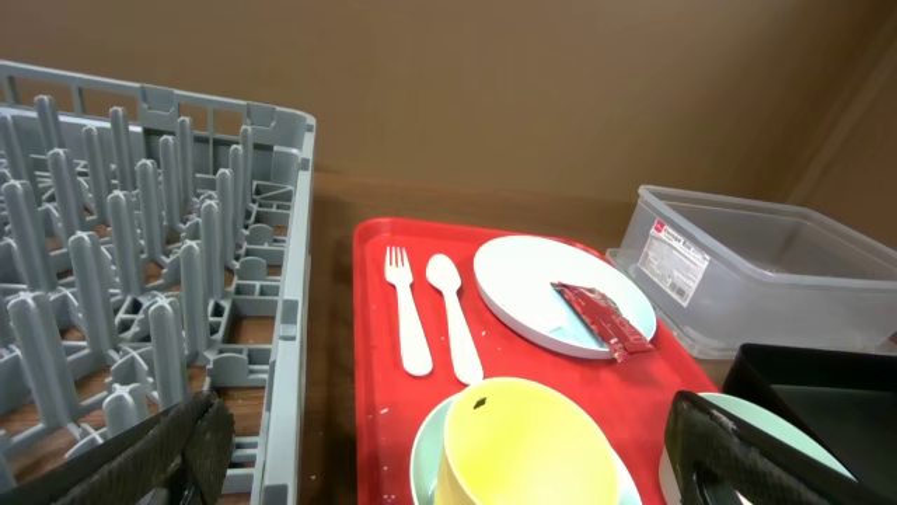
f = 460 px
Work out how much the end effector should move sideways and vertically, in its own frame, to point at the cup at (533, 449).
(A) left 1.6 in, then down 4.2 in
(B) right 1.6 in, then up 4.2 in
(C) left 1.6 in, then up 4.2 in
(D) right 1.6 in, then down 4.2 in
(D)
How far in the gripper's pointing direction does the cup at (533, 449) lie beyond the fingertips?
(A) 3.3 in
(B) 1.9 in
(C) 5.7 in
(A)
